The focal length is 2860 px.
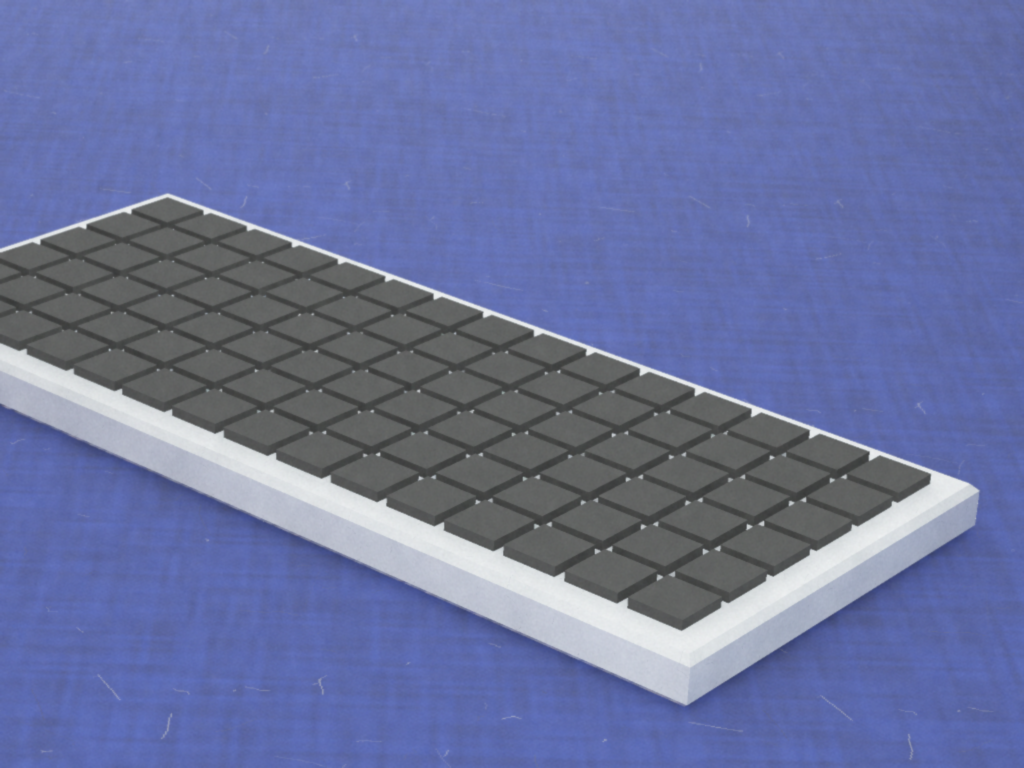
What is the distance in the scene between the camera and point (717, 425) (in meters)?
0.767

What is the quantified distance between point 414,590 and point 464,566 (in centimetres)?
2.0

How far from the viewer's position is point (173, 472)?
0.753m

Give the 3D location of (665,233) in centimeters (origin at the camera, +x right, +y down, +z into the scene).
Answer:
(5.1, -5.0, 94.5)

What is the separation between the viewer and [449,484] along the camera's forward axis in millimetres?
729

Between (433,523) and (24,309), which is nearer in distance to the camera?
(433,523)

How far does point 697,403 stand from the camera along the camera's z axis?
77.9 cm

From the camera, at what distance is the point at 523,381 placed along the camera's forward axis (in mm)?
790

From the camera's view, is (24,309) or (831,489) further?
(24,309)

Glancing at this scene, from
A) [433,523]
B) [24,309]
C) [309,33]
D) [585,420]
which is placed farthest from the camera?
[309,33]

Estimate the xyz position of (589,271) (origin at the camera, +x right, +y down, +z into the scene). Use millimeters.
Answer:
(25, -36, 911)

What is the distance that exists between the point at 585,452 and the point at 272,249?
0.162m

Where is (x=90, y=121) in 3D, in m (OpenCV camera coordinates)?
(-0.150, -0.094, 1.018)

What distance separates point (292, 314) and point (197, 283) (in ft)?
0.113

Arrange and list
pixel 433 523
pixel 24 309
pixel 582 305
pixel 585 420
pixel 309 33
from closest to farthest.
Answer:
pixel 433 523 → pixel 585 420 → pixel 24 309 → pixel 582 305 → pixel 309 33

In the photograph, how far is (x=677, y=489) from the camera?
2.400ft

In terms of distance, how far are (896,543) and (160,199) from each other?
29.3cm

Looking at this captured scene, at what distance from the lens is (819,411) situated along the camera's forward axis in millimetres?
820

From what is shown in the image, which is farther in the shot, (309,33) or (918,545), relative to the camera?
(309,33)

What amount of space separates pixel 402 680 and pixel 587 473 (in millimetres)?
94

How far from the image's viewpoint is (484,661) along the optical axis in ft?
2.224

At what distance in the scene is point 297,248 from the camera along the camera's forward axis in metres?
0.869

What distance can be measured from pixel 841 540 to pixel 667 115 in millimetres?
371
